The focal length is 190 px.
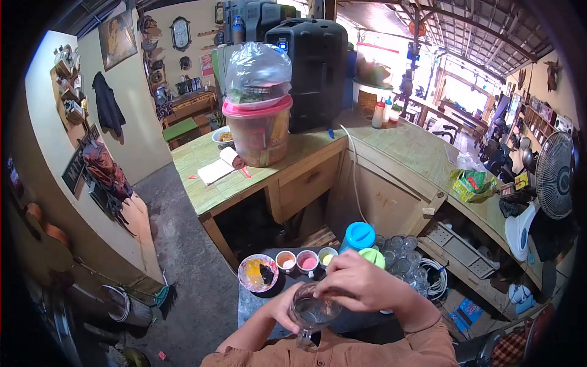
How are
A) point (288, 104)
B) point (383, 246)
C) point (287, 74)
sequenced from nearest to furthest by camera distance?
point (287, 74) → point (288, 104) → point (383, 246)

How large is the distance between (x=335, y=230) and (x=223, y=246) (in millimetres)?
822

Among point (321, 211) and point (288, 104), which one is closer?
point (288, 104)

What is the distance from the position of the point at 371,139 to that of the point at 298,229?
0.66m

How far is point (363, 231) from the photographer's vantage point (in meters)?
0.62

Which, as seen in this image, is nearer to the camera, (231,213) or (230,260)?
(231,213)

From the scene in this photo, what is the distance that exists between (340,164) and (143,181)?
288.8 centimetres

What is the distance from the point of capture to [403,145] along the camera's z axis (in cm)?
87.9

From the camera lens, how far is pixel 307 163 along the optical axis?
2.641 feet

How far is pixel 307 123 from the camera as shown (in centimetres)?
90.4

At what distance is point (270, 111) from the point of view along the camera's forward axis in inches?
22.38

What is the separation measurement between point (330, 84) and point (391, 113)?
18.22 inches

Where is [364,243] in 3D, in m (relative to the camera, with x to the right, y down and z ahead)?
(0.232, 0.223, 0.599)

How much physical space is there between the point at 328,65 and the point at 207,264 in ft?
5.68

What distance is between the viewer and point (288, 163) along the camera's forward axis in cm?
74.3

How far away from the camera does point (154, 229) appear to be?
1.67 metres

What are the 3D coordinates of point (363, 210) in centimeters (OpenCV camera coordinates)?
(40.6, 19.2, 109.4)

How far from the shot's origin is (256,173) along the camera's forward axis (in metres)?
0.70

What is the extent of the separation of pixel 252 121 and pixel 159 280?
1.66 meters

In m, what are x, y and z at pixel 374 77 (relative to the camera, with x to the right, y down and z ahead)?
(0.420, -0.552, 0.863)

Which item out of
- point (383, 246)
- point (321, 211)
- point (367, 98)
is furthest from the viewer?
point (321, 211)

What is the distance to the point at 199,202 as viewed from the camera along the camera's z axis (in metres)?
0.59

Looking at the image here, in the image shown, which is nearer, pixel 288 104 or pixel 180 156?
pixel 288 104
